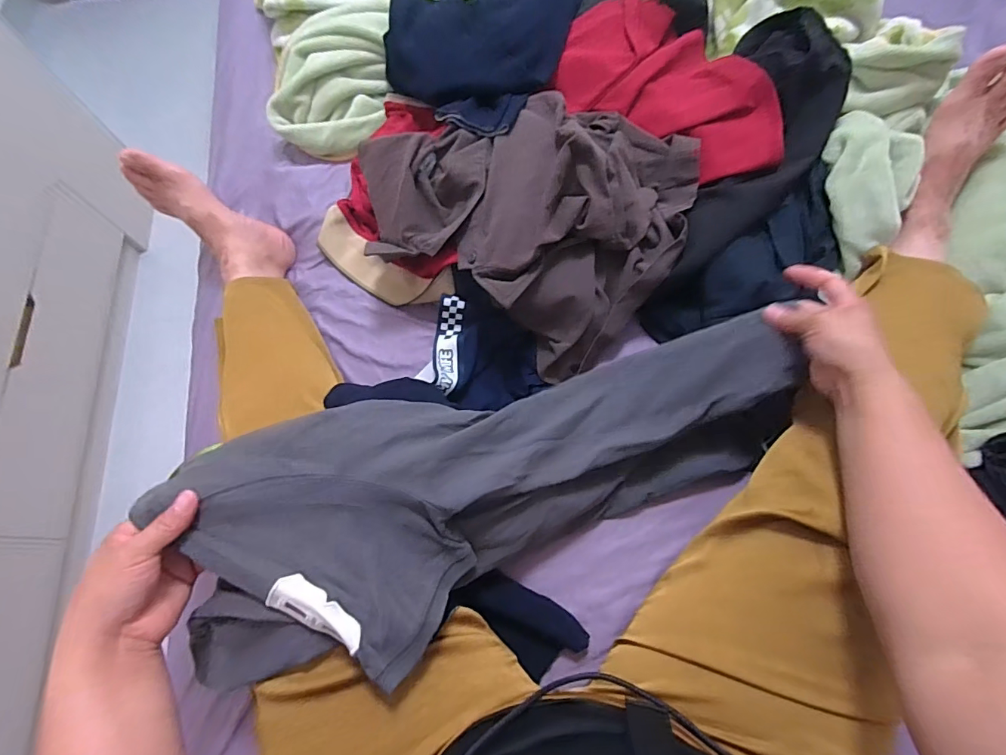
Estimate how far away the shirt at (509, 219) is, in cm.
56.9
